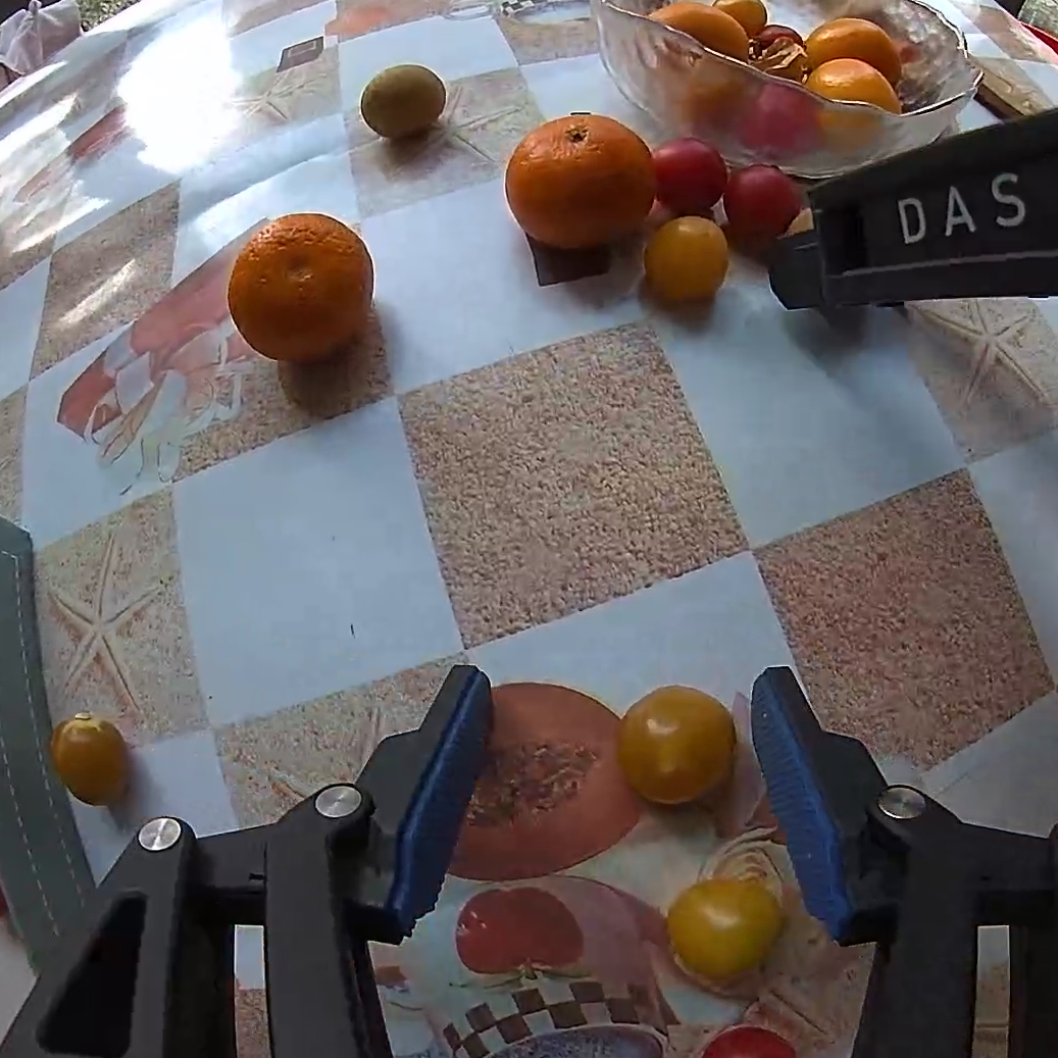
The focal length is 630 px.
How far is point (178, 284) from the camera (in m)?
0.150
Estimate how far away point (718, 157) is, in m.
0.151
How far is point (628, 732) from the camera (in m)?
0.112
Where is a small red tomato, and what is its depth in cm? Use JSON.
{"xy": [691, 173], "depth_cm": 15.1}
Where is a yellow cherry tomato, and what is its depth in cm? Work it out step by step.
Pixel: (678, 740)
Edge pixels: (618, 754), (734, 734)
Size in the image = √((734 - 618)² + (754 - 734)²) = 118 px
Physical size ≈ 2.2 cm
Depth = focal length × physical size / size in the image = 630 × 2.2 / 118 = 11.7 cm
